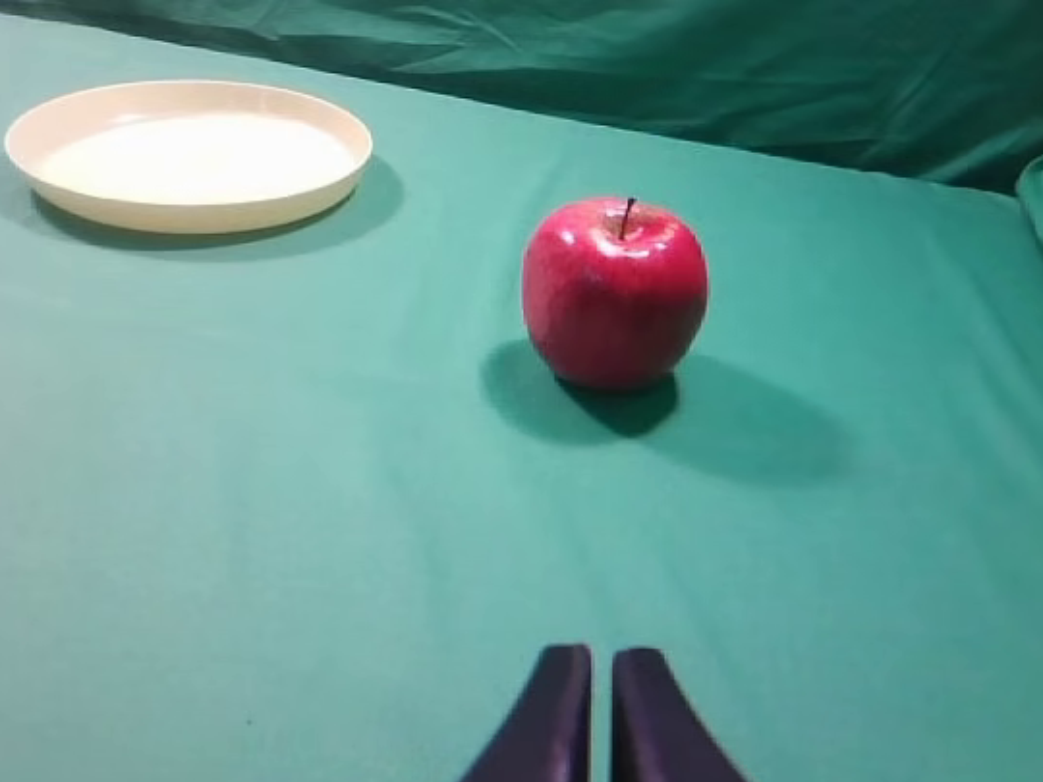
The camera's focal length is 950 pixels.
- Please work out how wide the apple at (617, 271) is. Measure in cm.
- approximately 7.6 cm
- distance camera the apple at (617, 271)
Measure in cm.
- approximately 37.1 cm
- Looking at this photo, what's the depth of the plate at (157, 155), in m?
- approximately 0.549 m
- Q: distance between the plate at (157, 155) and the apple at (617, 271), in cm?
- approximately 32.8 cm
